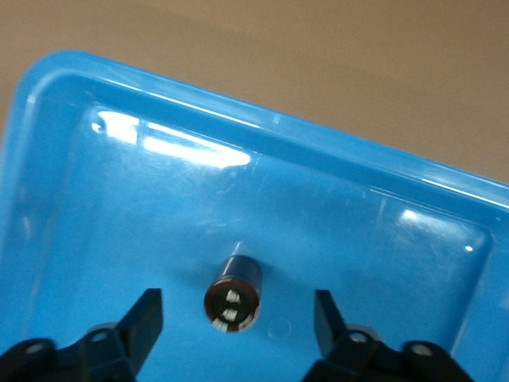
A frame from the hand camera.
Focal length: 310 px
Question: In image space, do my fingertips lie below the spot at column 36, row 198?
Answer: yes

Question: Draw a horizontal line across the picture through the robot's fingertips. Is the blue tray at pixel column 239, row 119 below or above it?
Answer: above

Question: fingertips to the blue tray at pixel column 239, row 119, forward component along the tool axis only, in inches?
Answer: 0.7 inches

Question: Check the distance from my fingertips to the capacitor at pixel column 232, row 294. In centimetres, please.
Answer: 1.1 centimetres

